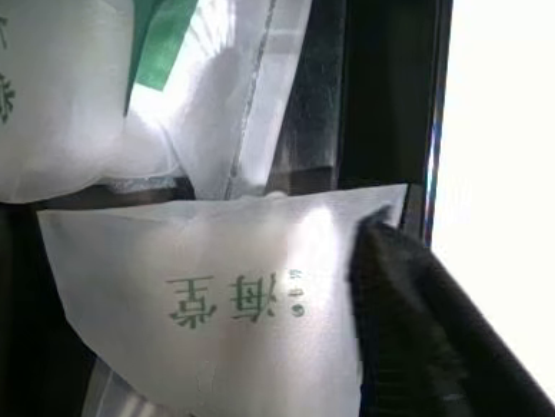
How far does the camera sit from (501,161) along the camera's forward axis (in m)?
0.377

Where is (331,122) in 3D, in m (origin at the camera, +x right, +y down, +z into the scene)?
(0.011, -0.018, 0.210)

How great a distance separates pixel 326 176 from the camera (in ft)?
0.686

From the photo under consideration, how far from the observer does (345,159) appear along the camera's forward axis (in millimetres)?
209

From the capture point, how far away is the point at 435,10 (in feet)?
0.631

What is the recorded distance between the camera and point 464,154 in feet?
1.217

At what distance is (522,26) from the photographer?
14.96 inches

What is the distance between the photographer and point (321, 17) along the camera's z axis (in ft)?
0.682

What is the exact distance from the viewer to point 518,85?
37.9 centimetres

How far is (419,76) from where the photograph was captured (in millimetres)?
195
